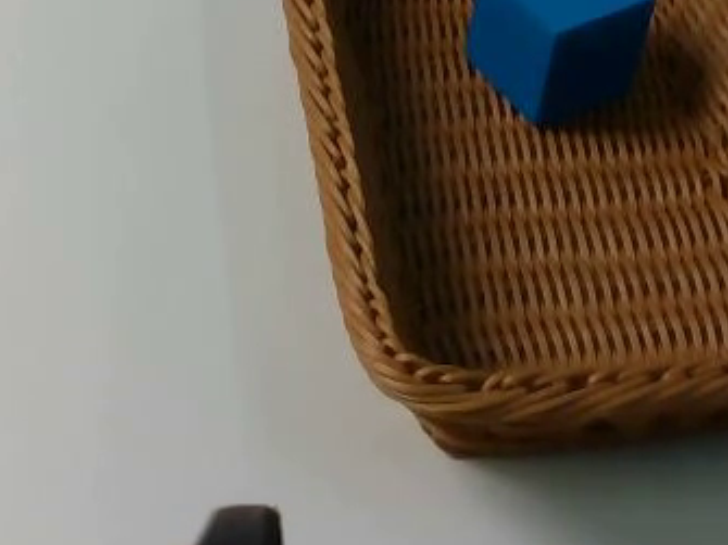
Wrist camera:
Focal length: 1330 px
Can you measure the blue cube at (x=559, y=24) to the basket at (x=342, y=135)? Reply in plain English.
I'd say 104 millimeters.
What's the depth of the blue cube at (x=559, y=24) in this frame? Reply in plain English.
Roughly 505 millimeters from the viewpoint.
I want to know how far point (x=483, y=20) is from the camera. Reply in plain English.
The camera is 540 millimeters from point (x=483, y=20).
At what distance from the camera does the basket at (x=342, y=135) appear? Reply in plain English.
462 millimeters, roughly.
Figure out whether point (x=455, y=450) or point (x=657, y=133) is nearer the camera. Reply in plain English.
Point (x=455, y=450) is in front.
